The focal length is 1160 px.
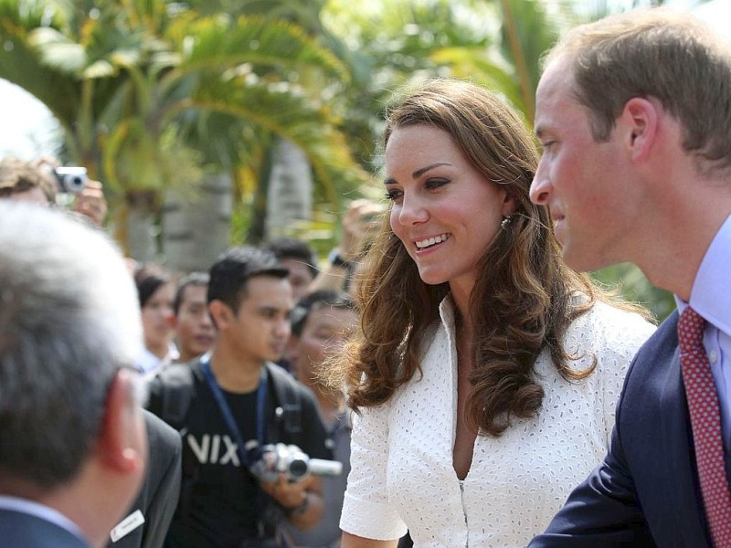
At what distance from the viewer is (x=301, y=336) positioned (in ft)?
24.5

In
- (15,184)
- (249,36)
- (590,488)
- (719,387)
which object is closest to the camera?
(719,387)

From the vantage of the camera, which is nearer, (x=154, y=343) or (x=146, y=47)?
(x=154, y=343)

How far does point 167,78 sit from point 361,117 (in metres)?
8.59

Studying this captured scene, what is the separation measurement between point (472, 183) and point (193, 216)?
435 inches

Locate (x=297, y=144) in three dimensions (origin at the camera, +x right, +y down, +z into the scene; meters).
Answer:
(-0.77, -1.46, 13.09)

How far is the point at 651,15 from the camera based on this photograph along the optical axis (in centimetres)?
228

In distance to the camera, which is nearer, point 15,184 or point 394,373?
point 394,373

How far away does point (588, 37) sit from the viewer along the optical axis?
2.32 m

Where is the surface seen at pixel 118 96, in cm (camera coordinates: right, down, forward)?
(-271, -195, 1267)

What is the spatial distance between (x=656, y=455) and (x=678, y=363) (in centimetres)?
19

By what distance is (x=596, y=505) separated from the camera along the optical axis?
8.33 feet

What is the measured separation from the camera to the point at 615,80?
225 centimetres

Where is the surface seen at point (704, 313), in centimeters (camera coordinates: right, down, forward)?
(64, 8, 218)

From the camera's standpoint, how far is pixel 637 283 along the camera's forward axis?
13266 mm

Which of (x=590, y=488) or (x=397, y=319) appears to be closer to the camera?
(x=590, y=488)

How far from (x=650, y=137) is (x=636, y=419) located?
583mm

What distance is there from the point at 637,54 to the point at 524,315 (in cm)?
109

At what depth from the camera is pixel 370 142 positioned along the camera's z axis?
20047 mm

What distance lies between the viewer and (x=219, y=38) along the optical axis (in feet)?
39.9

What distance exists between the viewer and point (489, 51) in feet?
44.7

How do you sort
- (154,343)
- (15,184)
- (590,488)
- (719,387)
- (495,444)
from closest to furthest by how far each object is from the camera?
(719,387)
(590,488)
(495,444)
(15,184)
(154,343)

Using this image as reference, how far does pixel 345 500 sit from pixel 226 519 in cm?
213
